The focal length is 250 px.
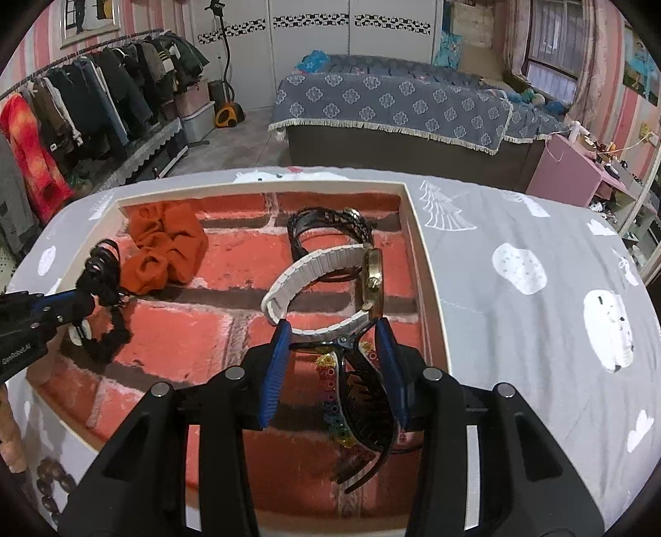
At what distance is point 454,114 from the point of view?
3.510 feet

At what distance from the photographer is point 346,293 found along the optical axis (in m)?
0.176

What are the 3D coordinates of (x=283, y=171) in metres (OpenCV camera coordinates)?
(-0.055, -0.109, 0.286)

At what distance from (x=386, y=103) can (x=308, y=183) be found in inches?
45.96

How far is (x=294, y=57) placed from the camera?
2.310 meters

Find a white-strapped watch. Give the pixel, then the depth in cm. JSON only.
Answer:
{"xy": [322, 281], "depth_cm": 18.3}

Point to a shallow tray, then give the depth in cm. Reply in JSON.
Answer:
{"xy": [429, 264], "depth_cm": 15.0}

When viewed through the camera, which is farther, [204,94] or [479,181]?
[204,94]

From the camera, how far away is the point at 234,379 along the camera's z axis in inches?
2.77

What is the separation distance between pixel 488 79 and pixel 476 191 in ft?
10.634

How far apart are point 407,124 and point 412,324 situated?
1307 millimetres

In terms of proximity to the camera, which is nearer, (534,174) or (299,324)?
(299,324)

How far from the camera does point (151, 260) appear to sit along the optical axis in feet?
0.527

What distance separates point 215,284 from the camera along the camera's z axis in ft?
0.602

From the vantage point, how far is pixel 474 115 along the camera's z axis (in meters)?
1.053

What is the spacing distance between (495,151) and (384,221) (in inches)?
58.32

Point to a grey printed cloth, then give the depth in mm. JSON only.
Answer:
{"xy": [537, 330], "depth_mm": 142}

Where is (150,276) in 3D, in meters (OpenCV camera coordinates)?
(-0.130, 0.010, 0.152)

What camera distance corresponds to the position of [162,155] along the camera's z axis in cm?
169.2
